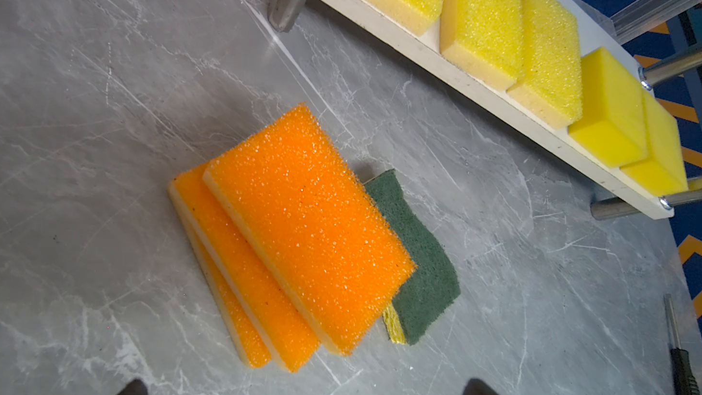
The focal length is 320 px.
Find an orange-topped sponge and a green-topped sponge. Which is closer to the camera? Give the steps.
Orange-topped sponge: pixel (297, 202), depth: about 17.2 cm
Green-topped sponge: pixel (426, 295), depth: about 24.8 cm
Comparison: 17.2 < 24.8
Closer: orange-topped sponge
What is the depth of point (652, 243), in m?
0.481
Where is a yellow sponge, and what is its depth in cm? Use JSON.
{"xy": [548, 90], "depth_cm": 26.7}
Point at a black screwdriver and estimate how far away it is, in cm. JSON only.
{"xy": [686, 383], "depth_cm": 41.8}
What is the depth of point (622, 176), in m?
0.338
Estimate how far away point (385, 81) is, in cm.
31.0
